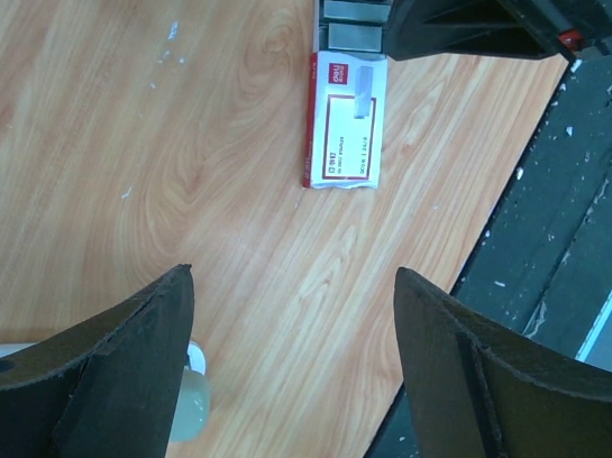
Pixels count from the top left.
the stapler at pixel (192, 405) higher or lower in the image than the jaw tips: lower
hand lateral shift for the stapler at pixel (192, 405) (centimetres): 4 left
